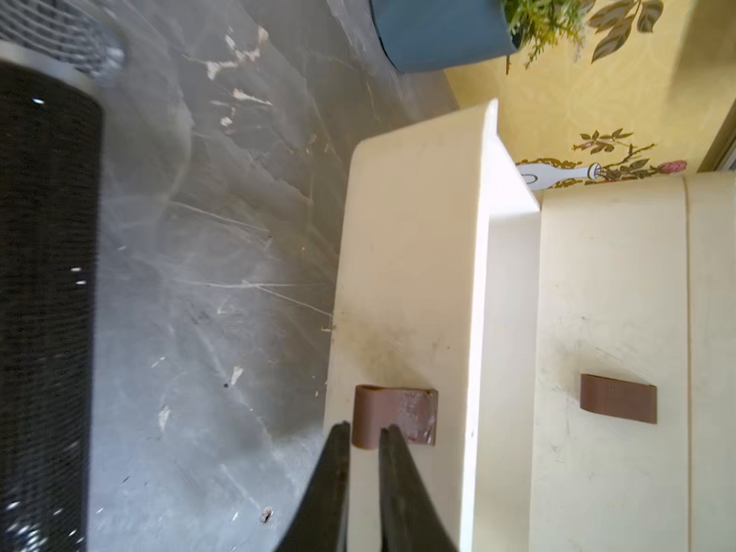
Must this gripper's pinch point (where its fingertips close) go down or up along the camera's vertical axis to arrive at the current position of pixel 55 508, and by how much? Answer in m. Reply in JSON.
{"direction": "down", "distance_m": 0.027}

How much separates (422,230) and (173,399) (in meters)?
0.157

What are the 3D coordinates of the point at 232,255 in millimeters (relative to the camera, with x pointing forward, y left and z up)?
(193, 86, 12)

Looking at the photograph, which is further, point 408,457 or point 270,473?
point 270,473

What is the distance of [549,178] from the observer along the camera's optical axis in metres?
0.732

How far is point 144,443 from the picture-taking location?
158 millimetres

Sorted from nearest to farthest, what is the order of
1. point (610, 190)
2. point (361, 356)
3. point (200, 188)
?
point (361, 356), point (200, 188), point (610, 190)

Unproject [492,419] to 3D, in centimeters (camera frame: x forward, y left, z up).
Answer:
(23.5, -9.3, -10.0)

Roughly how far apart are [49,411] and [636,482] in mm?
286

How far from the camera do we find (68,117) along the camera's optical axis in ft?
0.326

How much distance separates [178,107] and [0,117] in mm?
87

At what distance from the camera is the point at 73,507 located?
111 mm

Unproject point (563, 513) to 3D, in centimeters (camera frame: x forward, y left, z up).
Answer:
(20.5, -12.5, -14.3)

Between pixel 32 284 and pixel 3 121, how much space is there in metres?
0.046

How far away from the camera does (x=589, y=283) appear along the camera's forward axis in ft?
0.693

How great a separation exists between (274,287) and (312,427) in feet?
0.386

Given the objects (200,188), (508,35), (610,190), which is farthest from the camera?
(508,35)

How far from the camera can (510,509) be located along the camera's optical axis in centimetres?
22.3

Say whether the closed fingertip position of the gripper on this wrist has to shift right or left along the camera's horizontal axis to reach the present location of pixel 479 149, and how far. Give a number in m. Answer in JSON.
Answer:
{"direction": "right", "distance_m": 0.051}

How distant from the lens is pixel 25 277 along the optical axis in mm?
95

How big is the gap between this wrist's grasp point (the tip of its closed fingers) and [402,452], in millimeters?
18

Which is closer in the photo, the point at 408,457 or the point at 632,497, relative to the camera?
the point at 408,457

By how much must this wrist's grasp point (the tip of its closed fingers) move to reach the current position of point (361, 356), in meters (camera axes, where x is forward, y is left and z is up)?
(0.056, 0.001, 0.011)

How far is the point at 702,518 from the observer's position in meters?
0.171

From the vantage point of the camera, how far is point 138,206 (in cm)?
15.0

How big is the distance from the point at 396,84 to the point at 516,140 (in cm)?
39.4

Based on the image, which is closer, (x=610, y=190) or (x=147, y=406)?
(x=147, y=406)
